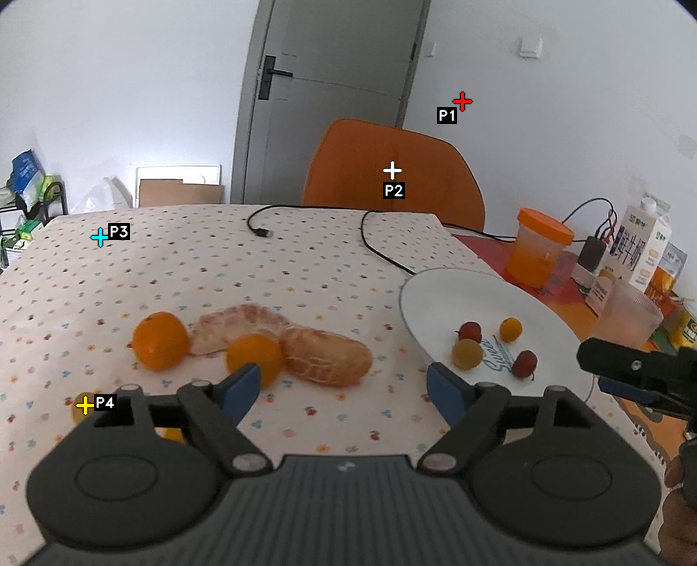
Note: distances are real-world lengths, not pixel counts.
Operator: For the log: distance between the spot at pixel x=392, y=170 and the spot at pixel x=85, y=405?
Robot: 76.3 centimetres
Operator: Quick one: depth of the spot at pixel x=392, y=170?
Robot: 75.2 centimetres
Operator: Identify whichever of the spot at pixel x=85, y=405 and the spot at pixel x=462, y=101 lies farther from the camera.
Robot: The spot at pixel x=462, y=101
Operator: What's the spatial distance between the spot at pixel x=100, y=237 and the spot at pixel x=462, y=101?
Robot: 138.4 centimetres
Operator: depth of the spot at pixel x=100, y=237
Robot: 33.6 centimetres
